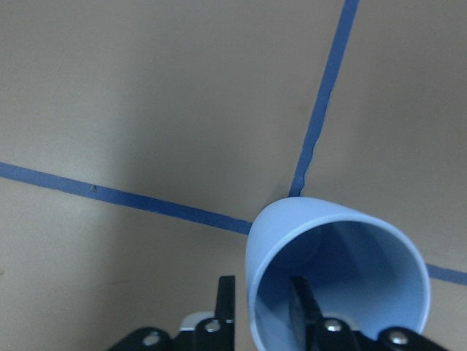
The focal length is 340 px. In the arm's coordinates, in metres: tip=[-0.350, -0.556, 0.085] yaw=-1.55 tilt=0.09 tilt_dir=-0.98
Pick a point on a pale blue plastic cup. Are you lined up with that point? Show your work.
Pale blue plastic cup: at (365, 272)
Spot straight below the gripper: (244, 247)
Offset right in the picture ~ 0.065 m
Offset up in the picture ~ -0.002 m
Picture right, in the arm's axes = (cos(yaw), sin(yaw)) = (cos(-1.55), sin(-1.55)) = (0.021, -1.000)
Picture up, in the arm's axes = (-sin(yaw), cos(yaw)) = (1.000, 0.021)
Move = offset right * picture right + offset up * picture up = 0.065 * (0.021, -1.000) + (-0.002) * (1.000, 0.021) = (-0.001, -0.065) m
Target = tip + move = (-0.350, -0.556) + (-0.001, -0.065) = (-0.351, -0.621) m
Distance to move = sqrt((-0.001)**2 + (-0.065)**2) = 0.065 m
Lined up (within 0.02 m)? 0.065 >= 0.02, so no
